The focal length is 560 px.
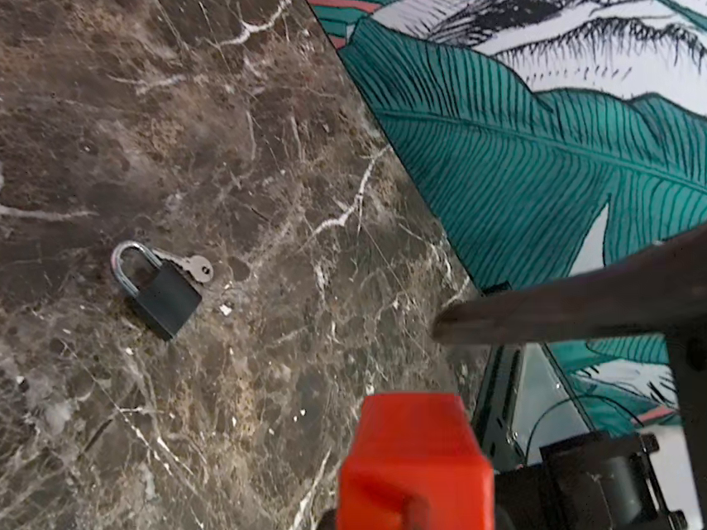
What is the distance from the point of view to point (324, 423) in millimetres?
380

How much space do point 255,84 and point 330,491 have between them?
292mm

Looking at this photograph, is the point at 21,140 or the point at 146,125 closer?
the point at 21,140

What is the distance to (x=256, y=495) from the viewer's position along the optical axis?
0.32 m

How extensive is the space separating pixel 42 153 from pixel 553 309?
0.29 metres

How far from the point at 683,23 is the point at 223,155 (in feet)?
1.52

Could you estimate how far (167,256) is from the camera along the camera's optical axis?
0.33 meters

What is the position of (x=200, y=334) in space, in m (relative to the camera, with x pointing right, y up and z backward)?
(-0.085, -0.035, -0.331)

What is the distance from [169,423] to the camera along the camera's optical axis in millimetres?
297

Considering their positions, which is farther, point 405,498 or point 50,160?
point 50,160

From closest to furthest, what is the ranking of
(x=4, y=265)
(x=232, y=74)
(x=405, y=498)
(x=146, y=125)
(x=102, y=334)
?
1. (x=405, y=498)
2. (x=4, y=265)
3. (x=102, y=334)
4. (x=146, y=125)
5. (x=232, y=74)

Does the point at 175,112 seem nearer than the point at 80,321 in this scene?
No

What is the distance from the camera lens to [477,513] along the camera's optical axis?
0.07m

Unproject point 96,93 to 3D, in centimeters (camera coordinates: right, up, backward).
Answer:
(-14.7, 9.4, -33.5)

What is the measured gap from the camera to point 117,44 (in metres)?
0.36

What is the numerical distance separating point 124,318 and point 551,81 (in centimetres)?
49.3

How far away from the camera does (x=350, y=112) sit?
22.08 inches

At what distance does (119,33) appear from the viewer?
14.33 inches

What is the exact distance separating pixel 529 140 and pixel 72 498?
54.3cm

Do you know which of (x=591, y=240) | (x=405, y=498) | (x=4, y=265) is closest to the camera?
(x=405, y=498)

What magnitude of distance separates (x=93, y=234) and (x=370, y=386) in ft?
0.72

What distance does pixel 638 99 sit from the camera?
561 mm

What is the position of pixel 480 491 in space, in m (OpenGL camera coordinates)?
(0.017, -0.027, -0.073)
